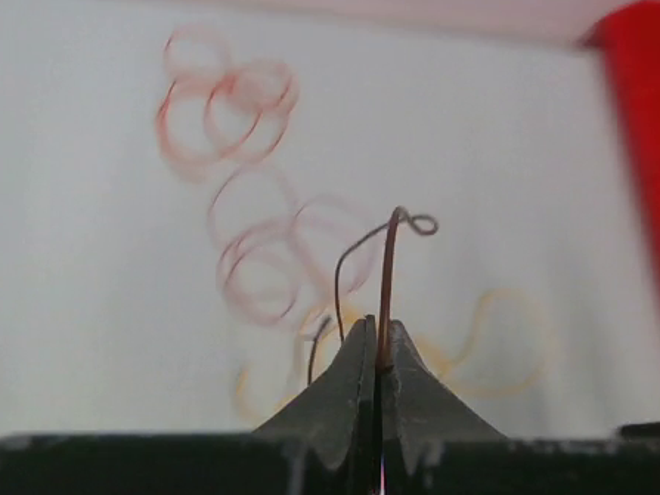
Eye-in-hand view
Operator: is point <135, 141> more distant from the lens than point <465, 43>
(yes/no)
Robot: No.
